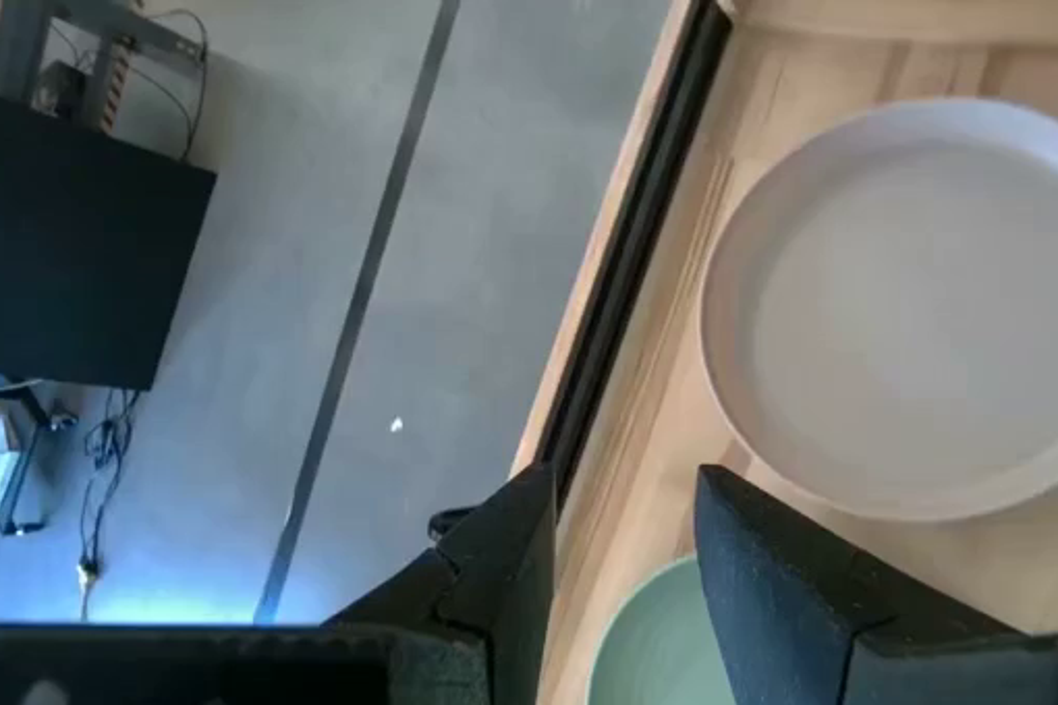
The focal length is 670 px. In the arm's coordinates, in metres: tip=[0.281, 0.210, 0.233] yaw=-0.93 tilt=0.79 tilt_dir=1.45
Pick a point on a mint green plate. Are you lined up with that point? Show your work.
Mint green plate: at (658, 687)
Going straight down, the gripper lands at: (908, 491)
Error right in the picture ≈ -0.126 m
Error up in the picture ≈ -0.102 m
Picture right, in the arm's axes = (cos(yaw), sin(yaw)) = (cos(-0.93), sin(-0.93)) = (0.598, -0.802)
Picture up, in the arm's axes = (-sin(yaw), cos(yaw)) = (0.802, 0.598)
Move = error right × picture right + error up × picture up = -0.126 × (0.598, -0.802) + (-0.102) × (0.802, 0.598) = (-0.157, 0.040) m
Target = tip + move = (0.281, 0.210) + (-0.157, 0.040) = (0.124, 0.250) m
Distance to move = √((-0.157)² + 0.040²) = 0.162 m
Lined up (within 0.02 m)? 0.162 ≥ 0.02, so no
